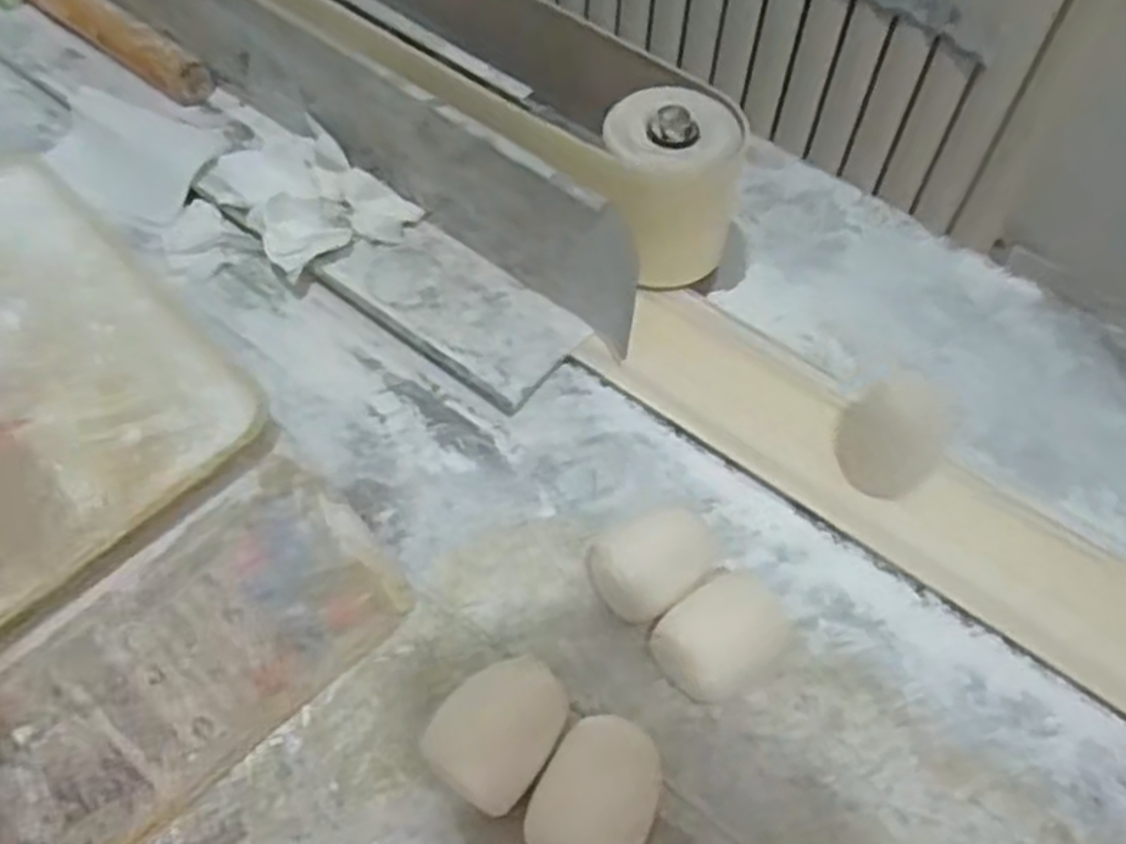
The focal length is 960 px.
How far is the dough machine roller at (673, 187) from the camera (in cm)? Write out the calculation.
Edge pixels: (673, 86), (673, 287)
True span: about 12.0 cm
Span in the image = 287 - 86 = 201 px
Depth = focal length * true span / span in the image = 960 * 12.0 / 201 = 57.3 cm
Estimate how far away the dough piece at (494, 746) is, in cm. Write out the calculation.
Edge pixels: (548, 667), (450, 787)
True span: about 7.0 cm
Span in the image = sqrt((548 - 450)^2 + (787 - 667)^2) = 155 px
Depth = focal length * true span / span in the image = 960 * 7.0 / 155 = 43.4 cm
